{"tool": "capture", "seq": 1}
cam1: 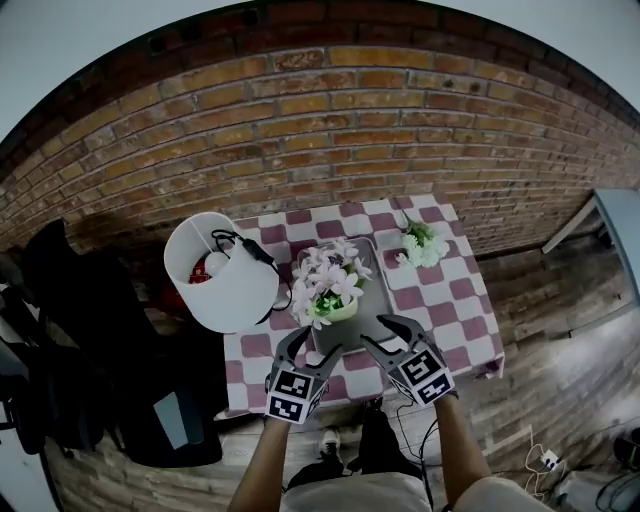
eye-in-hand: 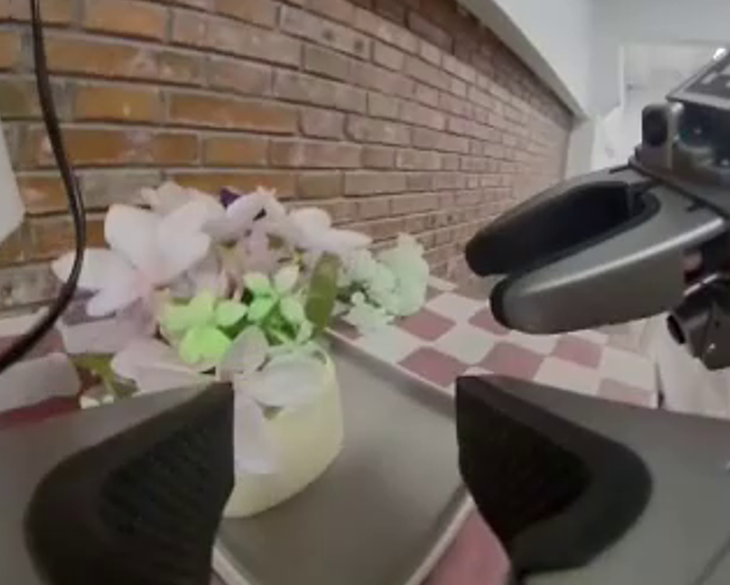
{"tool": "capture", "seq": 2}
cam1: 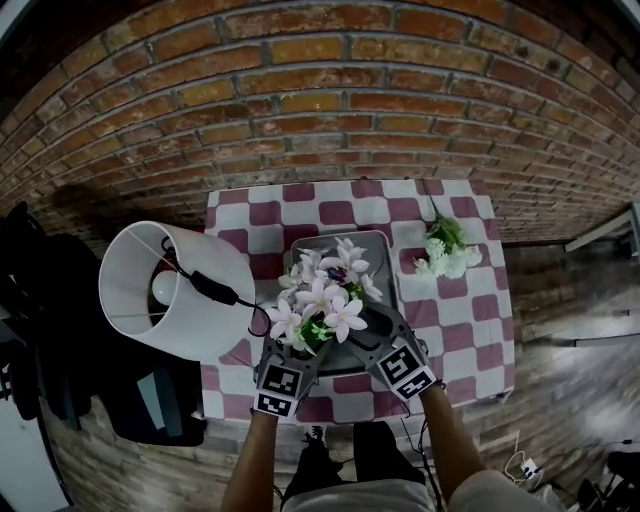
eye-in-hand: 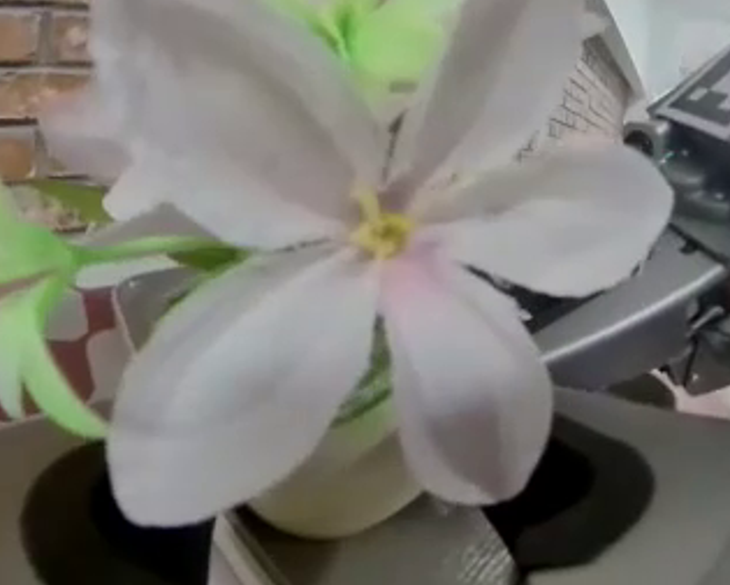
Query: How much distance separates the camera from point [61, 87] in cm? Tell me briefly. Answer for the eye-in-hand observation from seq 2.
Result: 22.4 centimeters.
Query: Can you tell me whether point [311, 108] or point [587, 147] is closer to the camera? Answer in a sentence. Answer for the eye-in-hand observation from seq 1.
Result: Point [311, 108] is the nearer one.
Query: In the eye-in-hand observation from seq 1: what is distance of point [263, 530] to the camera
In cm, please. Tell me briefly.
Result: Depth: 19.9 centimeters.
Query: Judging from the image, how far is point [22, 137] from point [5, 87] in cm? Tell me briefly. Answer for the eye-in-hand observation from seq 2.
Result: Approximately 5.3 centimeters.
